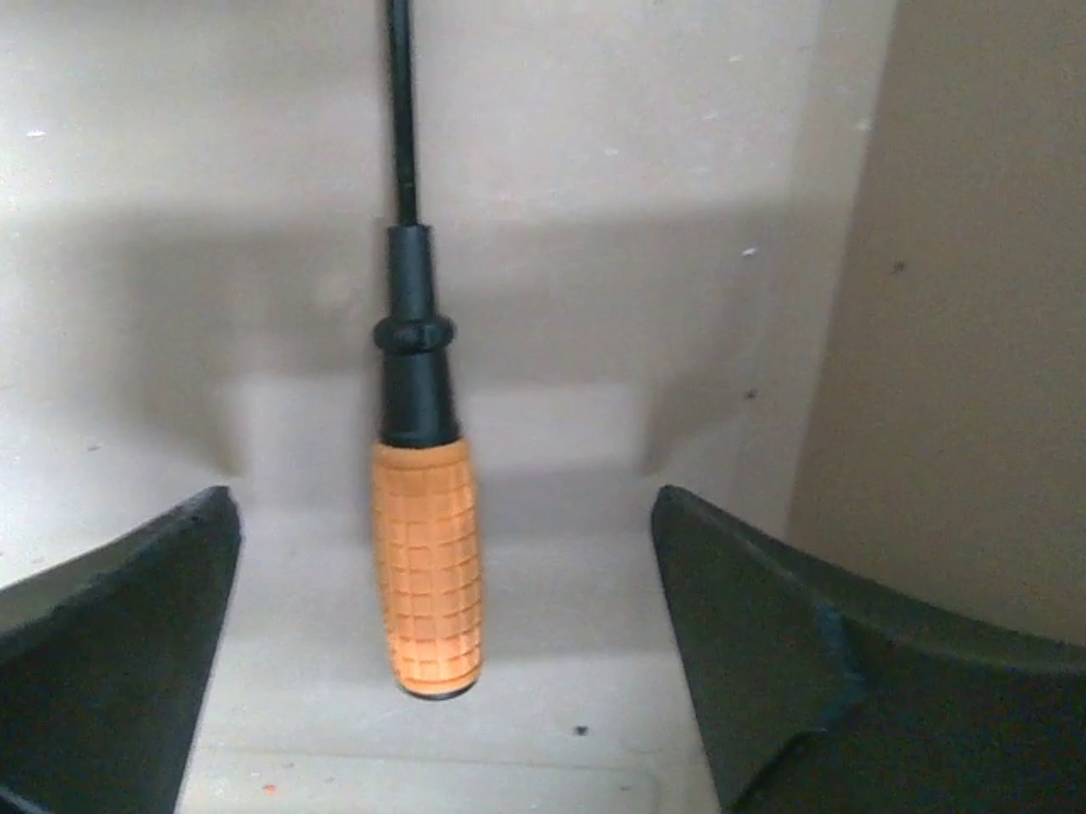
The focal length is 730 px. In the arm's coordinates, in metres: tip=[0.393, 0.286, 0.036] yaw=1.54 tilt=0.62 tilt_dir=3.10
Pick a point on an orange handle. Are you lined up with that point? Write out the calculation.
Orange handle: at (425, 568)
Going straight down, the gripper lands at: (457, 497)
Error right in the image ≈ -0.007 m
Error up in the image ≈ -0.014 m
Image right, in the arm's axes = (cos(yaw), sin(yaw)) = (cos(1.54), sin(1.54)) = (0.031, 1.000)
Image up, in the arm's axes = (-sin(yaw), cos(yaw)) = (-1.000, 0.031)
Move = error right × image right + error up × image up = -0.007 × (0.031, 1.000) + (-0.014) × (-1.000, 0.031) = (0.014, -0.007) m
Goal = tip + move = (0.393, 0.286) + (0.014, -0.007) = (0.407, 0.279) m
Length of the move = √(0.014² + (-0.007)²) = 0.016 m
Lined up (within 0.02 m)? 0.016 < 0.02, so yes
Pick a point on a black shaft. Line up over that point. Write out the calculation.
Black shaft: at (404, 102)
Going straight down, the gripper lands at: (457, 497)
Error right in the image ≈ -0.009 m
Error up in the image ≈ 0.077 m
Image right, in the arm's axes = (cos(yaw), sin(yaw)) = (cos(1.54), sin(1.54)) = (0.031, 1.000)
Image up, in the arm's axes = (-sin(yaw), cos(yaw)) = (-1.000, 0.031)
Move = error right × image right + error up × image up = -0.009 × (0.031, 1.000) + 0.077 × (-1.000, 0.031) = (-0.077, -0.007) m
Goal = tip + move = (0.393, 0.286) + (-0.077, -0.007) = (0.316, 0.279) m
Length of the move = √((-0.077)² + (-0.007)²) = 0.077 m
Lined up already (within 0.02 m)? 0.077 ≥ 0.02, so no
